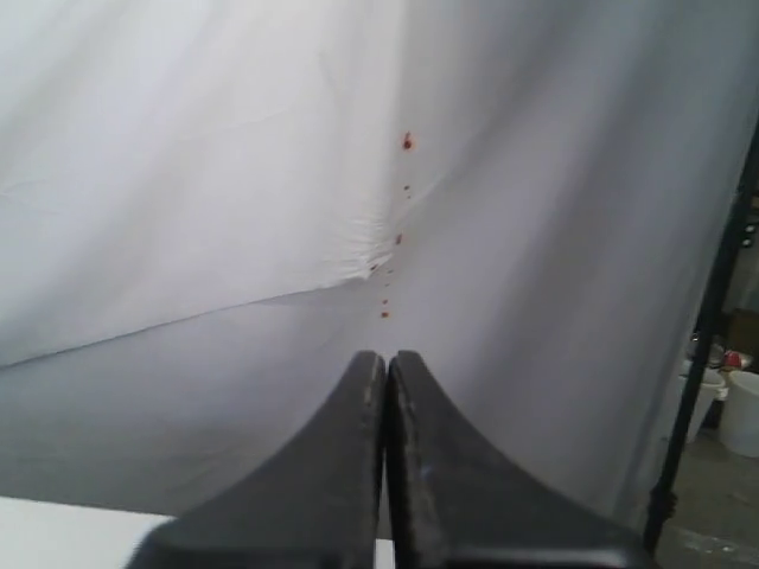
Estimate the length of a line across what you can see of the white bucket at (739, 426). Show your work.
True size ~ 41.0 cm
Edge pixels: (739, 371), (739, 453)
Apparent size = 453 - 371 = 82 px
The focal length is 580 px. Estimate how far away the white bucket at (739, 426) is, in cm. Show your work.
Depth = focal length * true size / apparent size = 580 * 41.0 / 82 = 290.0 cm
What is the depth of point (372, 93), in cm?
79.7
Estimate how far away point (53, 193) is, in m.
0.80
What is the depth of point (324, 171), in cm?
82.0
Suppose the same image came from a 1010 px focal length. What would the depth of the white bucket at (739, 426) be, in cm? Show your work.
Depth = focal length * true size / apparent size = 1010 * 41.0 / 82 = 505.0 cm
